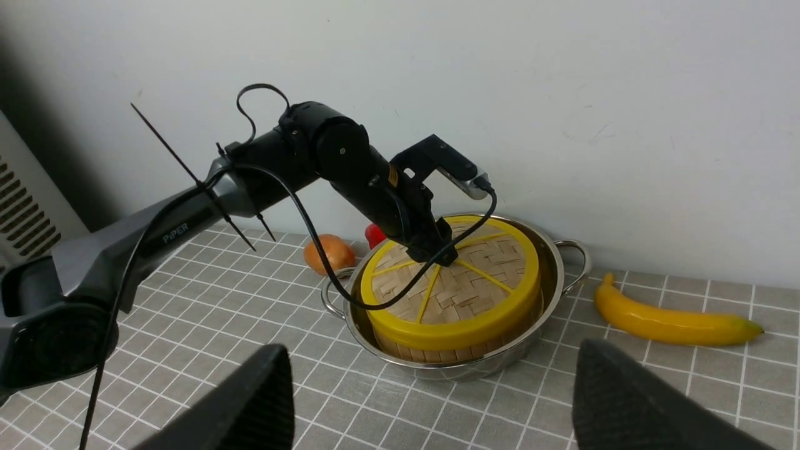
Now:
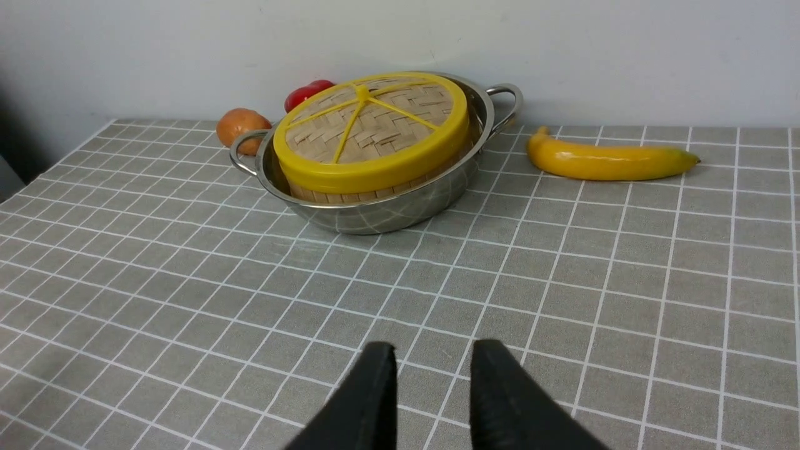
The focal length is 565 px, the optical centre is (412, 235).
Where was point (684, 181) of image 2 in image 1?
[747, 350]
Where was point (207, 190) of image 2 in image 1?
[295, 314]
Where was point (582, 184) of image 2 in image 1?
[649, 342]
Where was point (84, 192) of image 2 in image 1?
[182, 305]
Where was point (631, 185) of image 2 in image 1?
[696, 349]
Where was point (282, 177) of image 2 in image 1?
[368, 323]
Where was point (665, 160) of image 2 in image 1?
[729, 330]
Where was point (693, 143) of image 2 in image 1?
[756, 305]
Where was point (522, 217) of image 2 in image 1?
hidden
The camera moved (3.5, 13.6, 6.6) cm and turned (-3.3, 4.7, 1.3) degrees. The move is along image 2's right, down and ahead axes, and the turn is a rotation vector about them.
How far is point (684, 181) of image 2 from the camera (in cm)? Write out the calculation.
In image 1: (747, 350)
Lens distortion: small
With the camera's turn undone = (747, 350) rotated by (3.3, -4.7, -1.3) degrees = (686, 306)
Parallax in y = 306 − 181 = 125 px
Pixels from centre = 306 − 235 = 71 px
Depth = (focal length × move down − pixels from centre × move ahead) ÷ parallax = (565 × 13.6 − 71 × 6.6) ÷ 125 = (7684 − 468.6) ÷ 125 = 7215.4 ÷ 125 = 57.7 cm
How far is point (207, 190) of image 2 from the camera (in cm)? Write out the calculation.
In image 1: (295, 314)
Lens distortion: small
With the camera's turn undone = (295, 314) rotated by (3.3, -4.7, -1.3) degrees = (248, 286)
Parallax in y = 286 − 190 = 96 px
Pixels from centre = 286 − 235 = 51 px
Depth = (focal length × move down − pixels from centre × move ahead) ÷ parallax = (565 × 13.6 − 51 × 6.6) ÷ 96 = (7684 − 336.6) ÷ 96 = 7347.4 ÷ 96 = 76.5 cm
